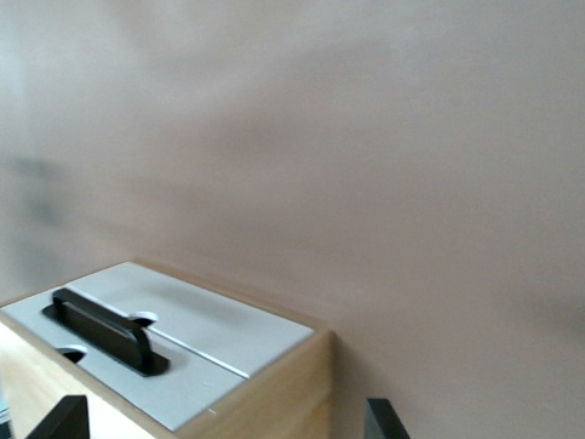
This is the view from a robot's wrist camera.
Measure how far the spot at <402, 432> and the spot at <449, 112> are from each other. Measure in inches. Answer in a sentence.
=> That's roughly 10.9 in.
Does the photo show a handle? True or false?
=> true
